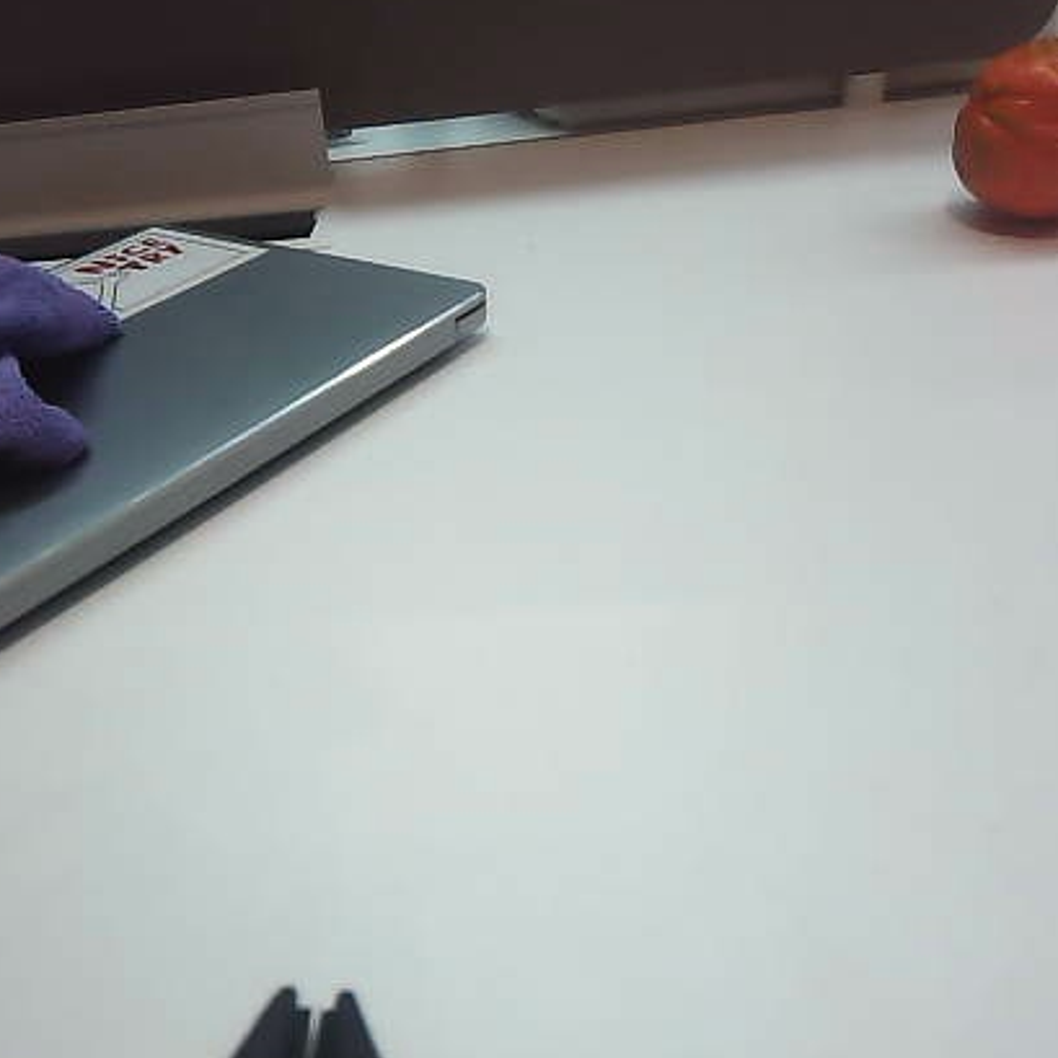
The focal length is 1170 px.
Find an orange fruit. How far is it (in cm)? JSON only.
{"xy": [1054, 117], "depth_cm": 49.0}
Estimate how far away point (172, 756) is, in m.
0.313
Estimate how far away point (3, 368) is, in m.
0.402
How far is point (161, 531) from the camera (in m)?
0.408
